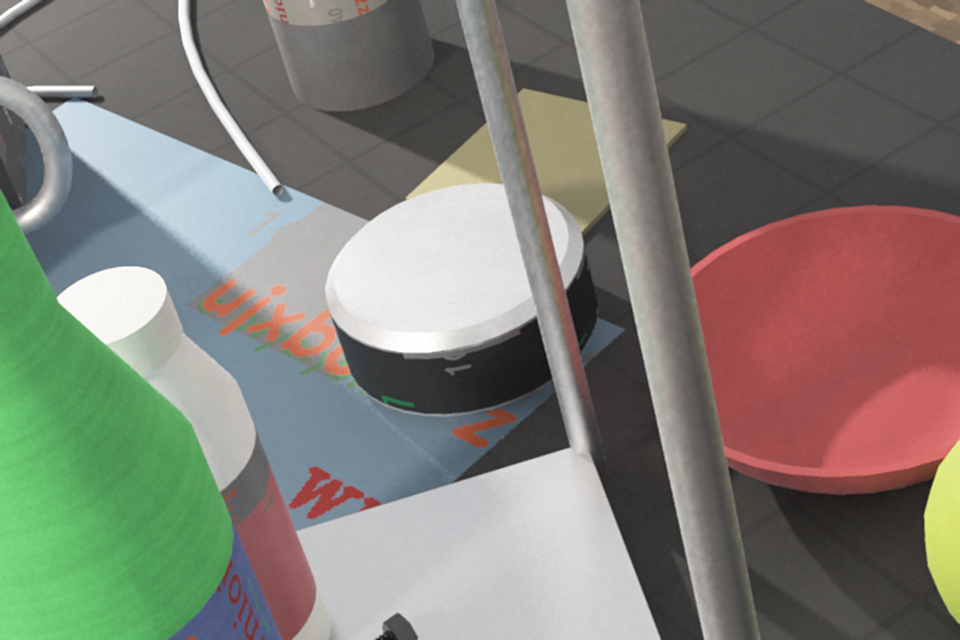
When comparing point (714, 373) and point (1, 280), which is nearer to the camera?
point (1, 280)

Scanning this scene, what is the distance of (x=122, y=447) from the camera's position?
366 mm

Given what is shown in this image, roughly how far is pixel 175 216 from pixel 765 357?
255 millimetres

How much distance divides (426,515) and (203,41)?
1.144ft

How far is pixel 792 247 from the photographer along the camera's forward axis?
1.979 ft

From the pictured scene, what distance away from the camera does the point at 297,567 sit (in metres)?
0.51

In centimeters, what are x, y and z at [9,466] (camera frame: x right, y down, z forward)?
(-8.6, 2.7, 35.5)

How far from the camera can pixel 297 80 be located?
774 millimetres

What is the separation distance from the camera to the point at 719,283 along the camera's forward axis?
59.7 cm

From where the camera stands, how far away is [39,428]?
0.35 metres

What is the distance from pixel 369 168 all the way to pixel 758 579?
268mm

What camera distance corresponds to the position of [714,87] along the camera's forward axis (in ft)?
2.38

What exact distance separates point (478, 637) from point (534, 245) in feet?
0.35

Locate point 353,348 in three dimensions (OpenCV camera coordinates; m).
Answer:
(-0.040, 0.009, 0.610)

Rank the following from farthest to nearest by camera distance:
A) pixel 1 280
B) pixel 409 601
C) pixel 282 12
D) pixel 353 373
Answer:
pixel 282 12 > pixel 353 373 > pixel 409 601 > pixel 1 280

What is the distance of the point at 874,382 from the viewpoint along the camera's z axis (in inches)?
22.71

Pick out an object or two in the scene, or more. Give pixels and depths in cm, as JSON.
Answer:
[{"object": "can", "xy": [451, 303], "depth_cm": 60.0}]

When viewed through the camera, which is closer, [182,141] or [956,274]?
[956,274]
